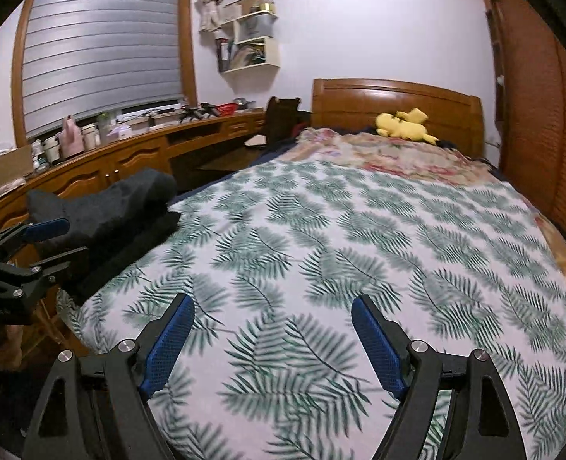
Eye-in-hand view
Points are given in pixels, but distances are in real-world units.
the spot at pixel (x=339, y=325) → the spot at pixel (x=235, y=337) length = 15.2 cm
nearer the camera, the spot at pixel (x=235, y=337) or the spot at pixel (x=258, y=224) = the spot at pixel (x=235, y=337)
the spot at pixel (x=276, y=343) distance from viewpoint = 30.8 cm
the spot at pixel (x=339, y=325) depth from viewpoint = 33.2 cm
distance between the spot at pixel (x=198, y=308) and the spot at pixel (x=340, y=194) = 61.1 cm
